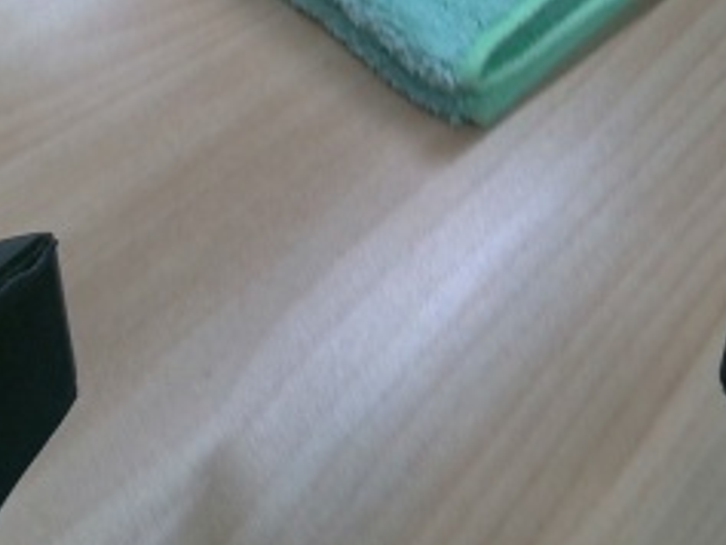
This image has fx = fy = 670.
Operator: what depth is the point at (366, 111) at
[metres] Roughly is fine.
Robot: The depth is 0.18 metres.
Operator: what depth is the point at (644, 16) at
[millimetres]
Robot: 197 millimetres, roughly.
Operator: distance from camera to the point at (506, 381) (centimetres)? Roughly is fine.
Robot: Close to 15 centimetres.
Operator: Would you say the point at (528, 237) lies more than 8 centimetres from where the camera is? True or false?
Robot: True
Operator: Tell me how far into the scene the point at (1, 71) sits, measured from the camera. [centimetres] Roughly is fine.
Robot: Around 19 centimetres.
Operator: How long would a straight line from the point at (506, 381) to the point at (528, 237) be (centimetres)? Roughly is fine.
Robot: roughly 4 centimetres
